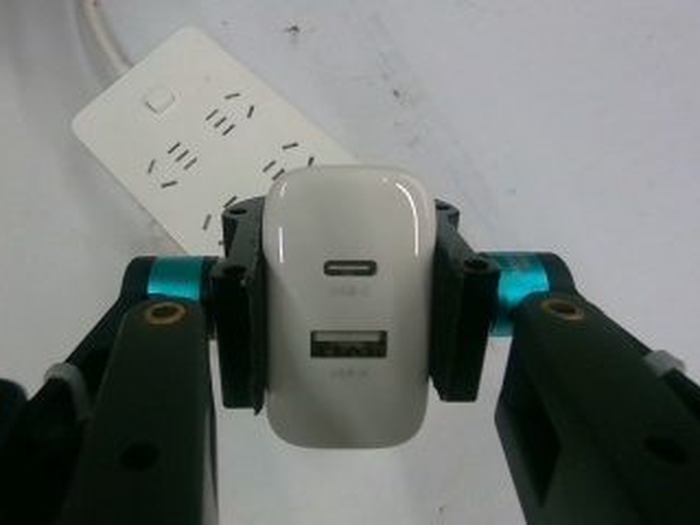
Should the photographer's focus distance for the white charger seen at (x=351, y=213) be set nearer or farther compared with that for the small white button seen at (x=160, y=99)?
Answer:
Nearer
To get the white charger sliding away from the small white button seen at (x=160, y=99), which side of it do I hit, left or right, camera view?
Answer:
Left
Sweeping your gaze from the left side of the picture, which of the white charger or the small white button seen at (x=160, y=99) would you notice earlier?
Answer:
The small white button
